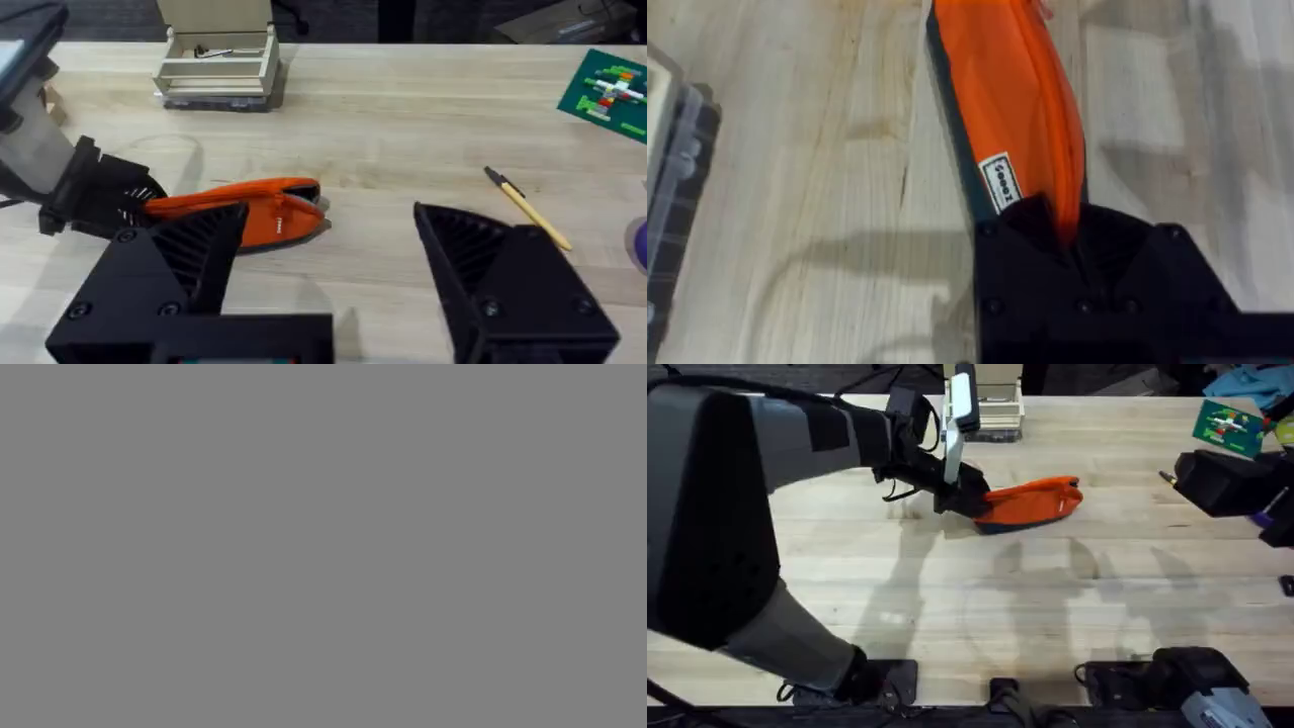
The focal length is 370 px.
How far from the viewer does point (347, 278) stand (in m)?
0.47

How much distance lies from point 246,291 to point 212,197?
0.13 m

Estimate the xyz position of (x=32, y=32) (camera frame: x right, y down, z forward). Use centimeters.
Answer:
(-26.6, -13.0, 33.3)

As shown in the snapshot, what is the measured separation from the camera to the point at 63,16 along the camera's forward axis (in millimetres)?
357

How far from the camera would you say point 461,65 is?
25.63 inches

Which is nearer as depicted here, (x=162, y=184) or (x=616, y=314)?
(x=616, y=314)

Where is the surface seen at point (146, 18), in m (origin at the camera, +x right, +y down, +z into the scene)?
(-1.140, -0.990, 2.312)

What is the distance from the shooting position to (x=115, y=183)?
0.43m

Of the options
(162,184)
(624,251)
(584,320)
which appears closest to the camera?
(584,320)

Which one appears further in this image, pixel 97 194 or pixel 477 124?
pixel 477 124

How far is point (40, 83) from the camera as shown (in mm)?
341

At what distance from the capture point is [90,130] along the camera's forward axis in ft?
2.12

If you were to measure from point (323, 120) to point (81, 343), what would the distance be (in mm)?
536

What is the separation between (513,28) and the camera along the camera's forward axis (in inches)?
71.93

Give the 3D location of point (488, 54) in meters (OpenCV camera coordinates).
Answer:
(0.286, -0.217, 0.659)

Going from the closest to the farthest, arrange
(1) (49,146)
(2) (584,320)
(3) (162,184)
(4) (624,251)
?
(2) (584,320)
(1) (49,146)
(4) (624,251)
(3) (162,184)

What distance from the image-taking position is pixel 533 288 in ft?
0.37

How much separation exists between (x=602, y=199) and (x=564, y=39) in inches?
64.28

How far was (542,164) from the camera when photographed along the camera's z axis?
0.54 m

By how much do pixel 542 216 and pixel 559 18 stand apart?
1.80 meters

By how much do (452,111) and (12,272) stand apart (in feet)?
2.27

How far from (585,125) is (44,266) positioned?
32.18 inches

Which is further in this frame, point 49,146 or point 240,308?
point 240,308
